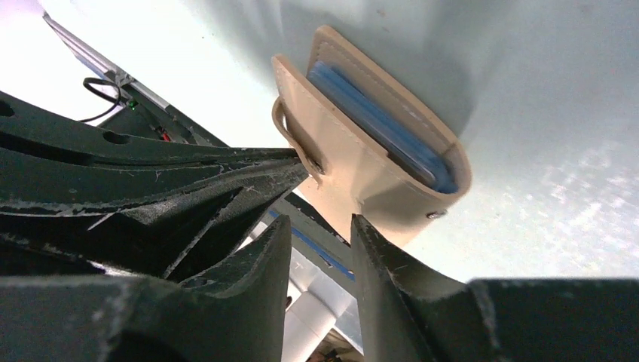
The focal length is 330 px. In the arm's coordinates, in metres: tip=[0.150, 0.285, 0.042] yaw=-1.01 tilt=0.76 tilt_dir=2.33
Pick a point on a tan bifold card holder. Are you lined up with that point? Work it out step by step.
Tan bifold card holder: at (358, 184)
Going straight down, the gripper lands at: (340, 200)
Error right in the image ≈ 0.009 m
Error up in the image ≈ 0.027 m
Image right, in the arm's axes = (cos(yaw), sin(yaw)) = (cos(-1.01), sin(-1.01)) = (0.532, -0.847)
Image up, in the arm's axes = (-sin(yaw), cos(yaw)) = (0.847, 0.532)
Move = error right * image right + error up * image up = 0.009 * (0.532, -0.847) + 0.027 * (0.847, 0.532) = (0.028, 0.007) m
Goal = tip + move = (0.150, 0.285) + (0.028, 0.007) = (0.178, 0.292) m
Distance to move = sqrt(0.028^2 + 0.007^2) = 0.029 m
Lined up (within 0.02 m)? 0.029 >= 0.02, so no
